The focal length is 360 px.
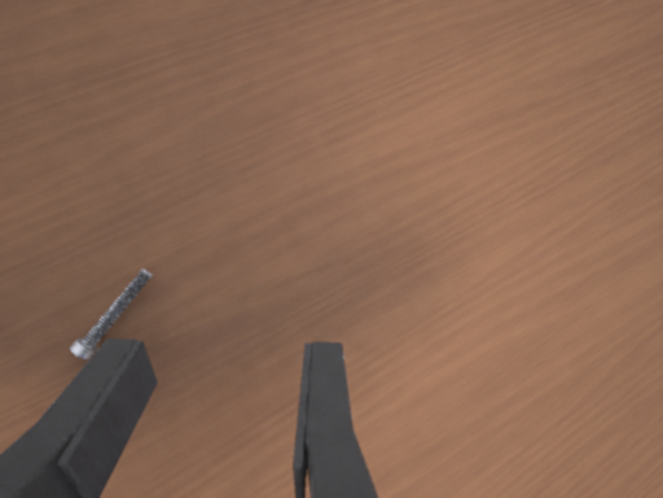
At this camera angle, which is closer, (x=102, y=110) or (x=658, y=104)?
(x=102, y=110)

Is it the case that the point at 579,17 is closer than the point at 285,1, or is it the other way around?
the point at 285,1

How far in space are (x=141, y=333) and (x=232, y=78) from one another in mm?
90

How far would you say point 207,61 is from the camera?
122 millimetres

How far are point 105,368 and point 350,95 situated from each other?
11.6cm

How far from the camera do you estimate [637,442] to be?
150 millimetres

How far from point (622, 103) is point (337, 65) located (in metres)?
0.133

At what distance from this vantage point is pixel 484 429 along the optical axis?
0.135m

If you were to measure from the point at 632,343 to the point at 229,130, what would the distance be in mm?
185

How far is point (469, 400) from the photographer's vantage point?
5.28 inches

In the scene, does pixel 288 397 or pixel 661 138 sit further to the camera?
pixel 661 138

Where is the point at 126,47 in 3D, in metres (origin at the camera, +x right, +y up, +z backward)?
(-0.067, 0.066, -0.116)

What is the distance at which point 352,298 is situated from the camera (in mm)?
127

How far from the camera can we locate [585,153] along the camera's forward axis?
0.155 metres

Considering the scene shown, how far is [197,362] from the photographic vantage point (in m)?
0.114

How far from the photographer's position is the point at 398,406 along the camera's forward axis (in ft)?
0.419

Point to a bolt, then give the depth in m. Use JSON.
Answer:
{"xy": [109, 317], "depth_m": 0.105}

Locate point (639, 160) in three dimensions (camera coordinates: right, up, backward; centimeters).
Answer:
(13.9, 4.0, -16.2)
